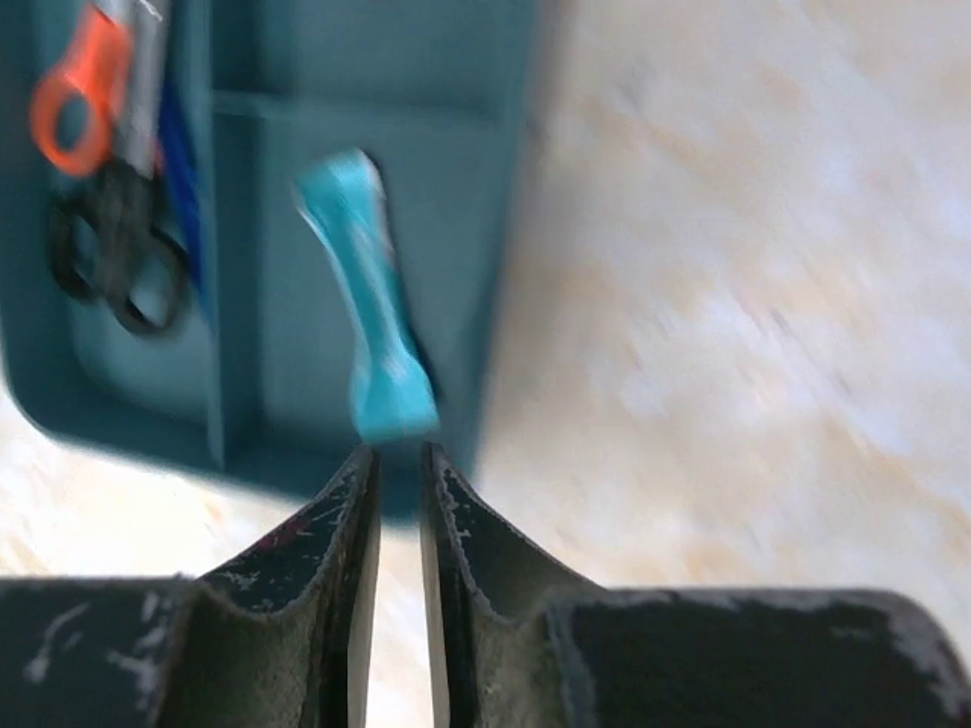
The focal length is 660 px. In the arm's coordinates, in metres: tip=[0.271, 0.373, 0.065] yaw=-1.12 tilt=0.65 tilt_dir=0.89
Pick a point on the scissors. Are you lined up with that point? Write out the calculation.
Scissors: at (106, 75)
Spot straight below the gripper: (451, 396)
Offset right in the image ≈ -0.101 m
Offset up in the image ≈ 0.089 m
Image right, in the arm's axes = (cos(yaw), sin(yaw)) = (cos(-1.12), sin(-1.12)) = (0.436, -0.900)
Image up, in the arm's axes = (-sin(yaw), cos(yaw)) = (0.900, 0.436)
Move = offset right * image right + offset up * image up = -0.101 * (0.436, -0.900) + 0.089 * (0.900, 0.436) = (0.036, 0.130) m
Target = tip + move = (0.271, 0.373) + (0.036, 0.130) = (0.307, 0.503) m
Length of the move = sqrt(0.036^2 + 0.130^2) = 0.135 m
Lined up (within 0.02 m)? 0.135 >= 0.02, so no
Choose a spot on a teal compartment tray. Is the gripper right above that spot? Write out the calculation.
Teal compartment tray: at (311, 79)
Spot straight below the gripper: (451, 396)
Offset right in the image ≈ -0.038 m
Offset up in the image ≈ 0.086 m
Image right, in the arm's axes = (cos(yaw), sin(yaw)) = (cos(-1.12), sin(-1.12)) = (0.436, -0.900)
Image up, in the arm's axes = (-sin(yaw), cos(yaw)) = (0.900, 0.436)
Move = offset right * image right + offset up * image up = -0.038 * (0.436, -0.900) + 0.086 * (0.900, 0.436) = (0.061, 0.072) m
Target = tip + move = (0.271, 0.373) + (0.061, 0.072) = (0.332, 0.445) m
Length of the move = sqrt(0.061^2 + 0.072^2) = 0.094 m
Lined up (within 0.02 m)? 0.094 >= 0.02, so no
